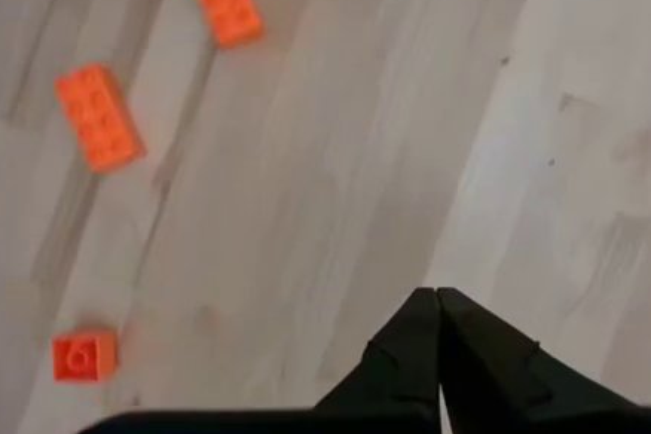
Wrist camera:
[INFO] the small orange block seen at [86, 88] span: 6.6 centimeters.
[INFO] estimated width of the small orange block seen at [86, 88]: 3.4 centimeters.
[INFO] the small orange block seen at [86, 88] distance from viewpoint: 31.2 centimeters.
